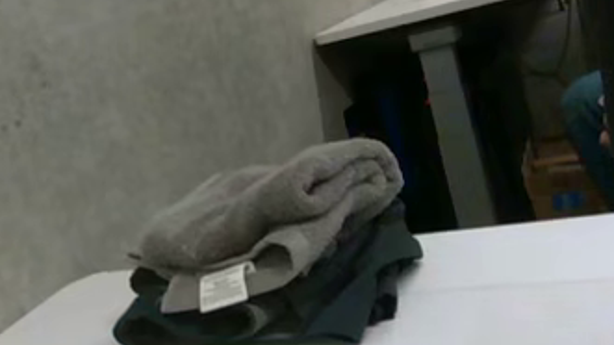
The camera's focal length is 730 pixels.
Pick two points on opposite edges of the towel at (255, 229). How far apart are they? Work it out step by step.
Physical size ≈ 24.7 cm
Opposite edges: (142, 263), (402, 187)
Size in pixels = √((402 - 142)² + (263 - 187)²) = 271 px
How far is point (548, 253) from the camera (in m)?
0.62
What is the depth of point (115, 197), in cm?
103.4
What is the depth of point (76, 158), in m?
0.98
